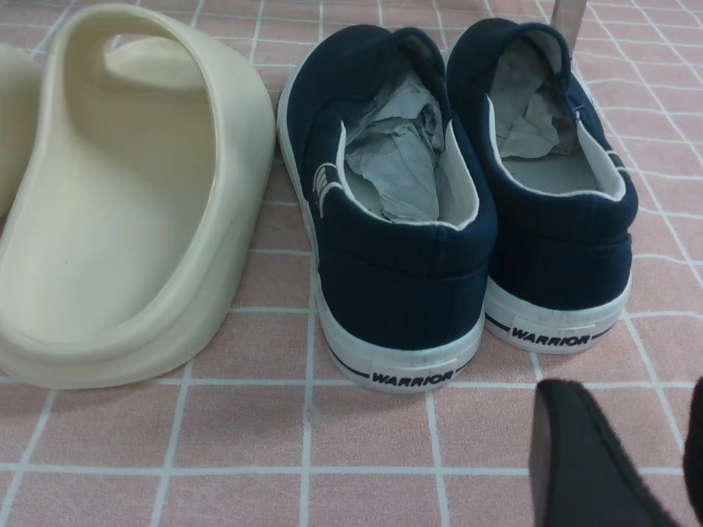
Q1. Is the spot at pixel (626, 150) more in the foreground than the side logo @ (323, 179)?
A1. no

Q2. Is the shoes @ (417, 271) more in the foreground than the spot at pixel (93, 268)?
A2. yes

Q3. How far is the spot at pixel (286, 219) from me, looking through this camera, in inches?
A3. Approximately 13.9 inches.

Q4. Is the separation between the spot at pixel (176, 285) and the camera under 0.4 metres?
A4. yes

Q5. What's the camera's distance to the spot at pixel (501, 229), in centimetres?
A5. 27.5 centimetres, roughly.

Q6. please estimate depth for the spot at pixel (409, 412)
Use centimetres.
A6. I'd say 27.1 centimetres.

